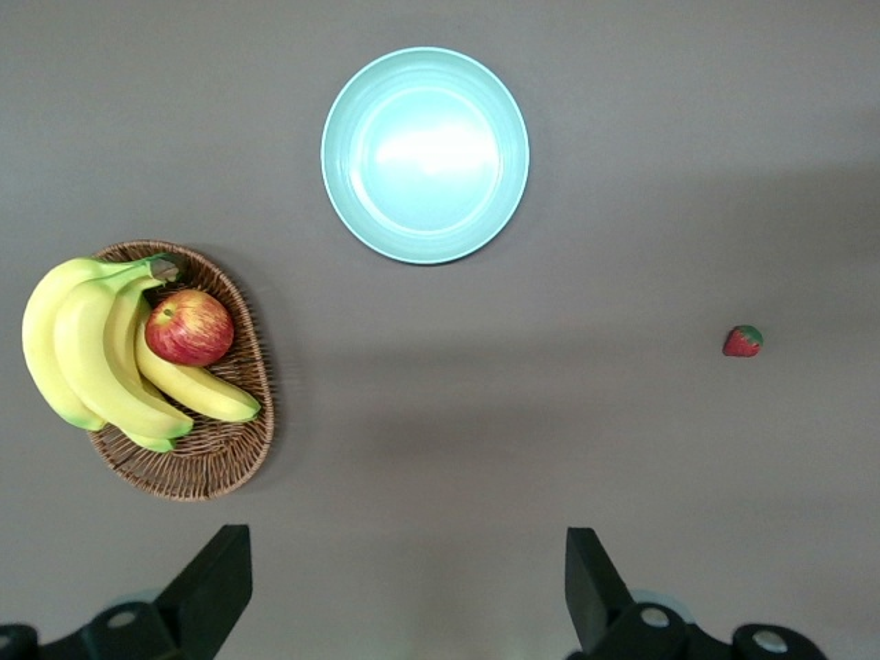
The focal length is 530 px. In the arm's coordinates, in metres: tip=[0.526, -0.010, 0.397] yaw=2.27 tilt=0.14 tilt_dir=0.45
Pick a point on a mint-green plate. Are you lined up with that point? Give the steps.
Mint-green plate: at (425, 153)
Going straight down, the gripper lands at: (447, 308)
Gap right in the picture ≈ -0.018 m
Gap up in the picture ≈ 0.154 m
Picture right, in the arm's axes = (cos(yaw), sin(yaw)) = (cos(2.27), sin(2.27)) = (-0.644, 0.765)
Picture up, in the arm's axes = (-sin(yaw), cos(yaw)) = (-0.765, -0.644)
Move = gap right × picture right + gap up × picture up = -0.018 × (-0.644, 0.765) + 0.154 × (-0.765, -0.644) = (-0.106, -0.113) m
New position = tip + move = (0.526, -0.010) + (-0.106, -0.113) = (0.420, -0.123) m
Distance to move = √((-0.106)² + (-0.113)²) = 0.155 m
Lined up (within 0.02 m)? 0.155 ≥ 0.02, so no
